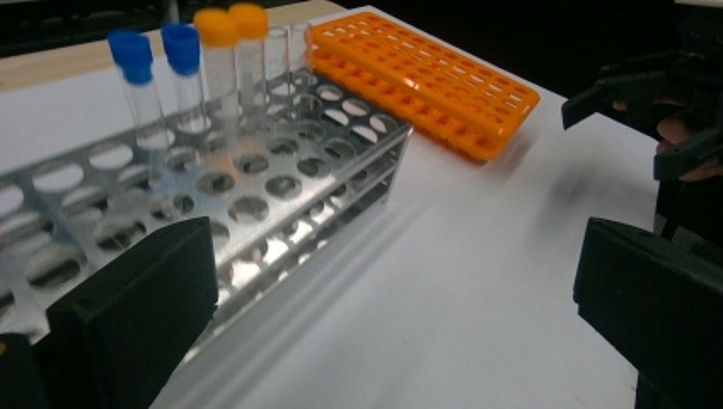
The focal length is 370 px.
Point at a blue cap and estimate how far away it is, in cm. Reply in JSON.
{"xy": [181, 45], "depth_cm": 16.8}
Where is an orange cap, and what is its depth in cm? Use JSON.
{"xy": [248, 24], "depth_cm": 19.7}
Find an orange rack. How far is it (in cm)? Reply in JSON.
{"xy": [466, 106], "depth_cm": 35.7}
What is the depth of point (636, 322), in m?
0.070
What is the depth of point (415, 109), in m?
0.381
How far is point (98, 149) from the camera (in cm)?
18.3
